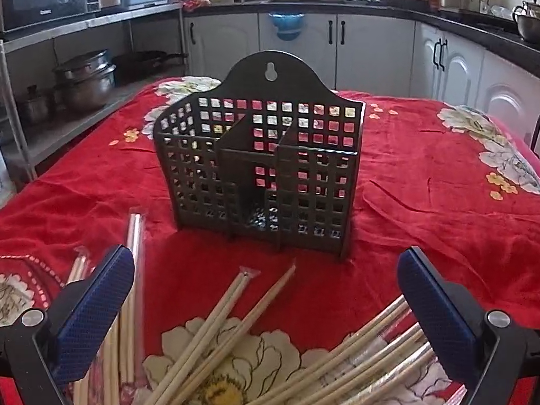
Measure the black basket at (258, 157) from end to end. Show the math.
Actual span ≈ 17.2 cm
Opposite edges: (243, 235), (270, 51)
Span in the image = √((270 - 243)² + (235 - 51)²) = 186 px
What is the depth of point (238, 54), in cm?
170.8
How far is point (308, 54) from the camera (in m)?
1.630
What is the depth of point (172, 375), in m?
0.175
